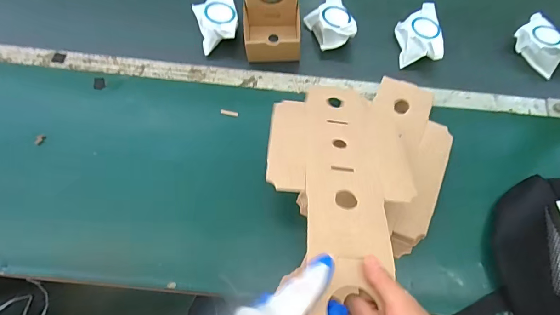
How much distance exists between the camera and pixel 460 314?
0.475 m

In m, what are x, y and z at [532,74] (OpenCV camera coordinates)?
(0.508, -0.167, 0.692)

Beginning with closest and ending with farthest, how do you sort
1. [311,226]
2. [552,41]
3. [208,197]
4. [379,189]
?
[311,226]
[379,189]
[208,197]
[552,41]

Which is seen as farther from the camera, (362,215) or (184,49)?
(184,49)

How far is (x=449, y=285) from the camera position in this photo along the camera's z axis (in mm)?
494

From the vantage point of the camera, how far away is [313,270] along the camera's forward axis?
1.036 ft

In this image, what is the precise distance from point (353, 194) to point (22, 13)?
98.3cm

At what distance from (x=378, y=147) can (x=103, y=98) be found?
471 millimetres

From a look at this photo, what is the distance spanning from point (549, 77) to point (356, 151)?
47.4 cm

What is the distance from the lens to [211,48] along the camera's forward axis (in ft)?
2.281

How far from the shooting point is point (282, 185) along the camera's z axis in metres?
0.428

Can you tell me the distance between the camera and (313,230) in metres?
0.379

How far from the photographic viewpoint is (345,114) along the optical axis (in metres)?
0.563

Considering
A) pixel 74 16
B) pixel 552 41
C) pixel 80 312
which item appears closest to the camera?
pixel 552 41

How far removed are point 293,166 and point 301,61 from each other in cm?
33.0

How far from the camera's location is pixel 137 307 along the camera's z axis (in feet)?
4.047

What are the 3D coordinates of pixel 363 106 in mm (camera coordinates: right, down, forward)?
(138, -82, 590)

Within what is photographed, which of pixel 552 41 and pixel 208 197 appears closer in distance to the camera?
pixel 208 197

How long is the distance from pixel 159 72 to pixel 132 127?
119 mm

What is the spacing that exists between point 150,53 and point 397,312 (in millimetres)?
1155

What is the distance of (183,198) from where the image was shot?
0.593m

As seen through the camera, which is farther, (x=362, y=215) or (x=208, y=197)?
(x=208, y=197)

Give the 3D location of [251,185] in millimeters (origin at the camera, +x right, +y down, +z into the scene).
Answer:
(-45, 47, 600)
